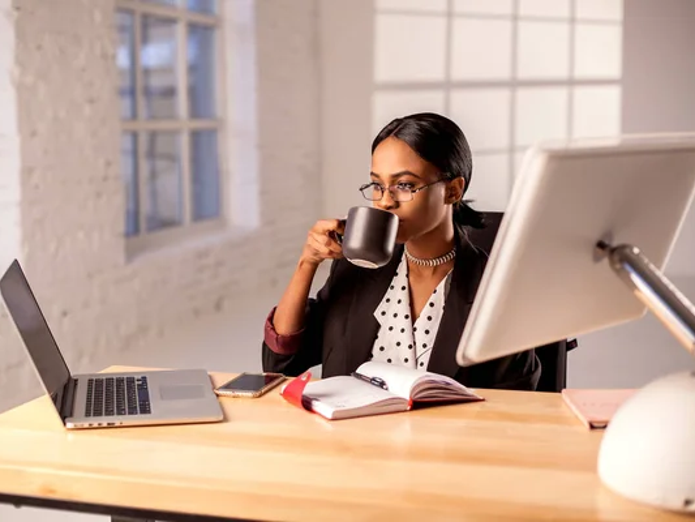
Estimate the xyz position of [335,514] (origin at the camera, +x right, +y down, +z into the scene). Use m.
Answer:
(-0.01, 0.31, 1.19)

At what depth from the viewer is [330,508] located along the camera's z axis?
119 centimetres

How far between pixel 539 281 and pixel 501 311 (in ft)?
0.20

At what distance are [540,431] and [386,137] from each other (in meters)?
0.76

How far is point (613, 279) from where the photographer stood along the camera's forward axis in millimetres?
1339

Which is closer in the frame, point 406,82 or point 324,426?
point 324,426

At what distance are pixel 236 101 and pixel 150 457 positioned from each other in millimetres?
4583

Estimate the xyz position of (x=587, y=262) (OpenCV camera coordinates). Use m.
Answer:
(0.31, 0.00, 1.28)

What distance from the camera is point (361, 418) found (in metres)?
1.55

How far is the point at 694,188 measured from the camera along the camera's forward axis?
54.5 inches

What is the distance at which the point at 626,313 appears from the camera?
4.75ft

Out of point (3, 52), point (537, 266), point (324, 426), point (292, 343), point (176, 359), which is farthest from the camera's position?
point (176, 359)

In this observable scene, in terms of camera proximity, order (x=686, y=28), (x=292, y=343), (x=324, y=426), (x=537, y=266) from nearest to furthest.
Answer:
(x=537, y=266), (x=324, y=426), (x=292, y=343), (x=686, y=28)

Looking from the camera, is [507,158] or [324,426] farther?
[507,158]

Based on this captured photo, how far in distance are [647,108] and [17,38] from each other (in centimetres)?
462

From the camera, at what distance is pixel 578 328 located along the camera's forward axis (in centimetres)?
138

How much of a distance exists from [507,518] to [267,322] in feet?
3.12

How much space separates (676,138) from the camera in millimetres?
1273

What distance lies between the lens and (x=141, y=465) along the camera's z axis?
1.31m

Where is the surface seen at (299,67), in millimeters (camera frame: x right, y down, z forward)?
(-315, -1266, 6441)

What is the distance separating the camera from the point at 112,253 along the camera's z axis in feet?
13.8

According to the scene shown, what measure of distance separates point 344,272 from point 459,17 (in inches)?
202
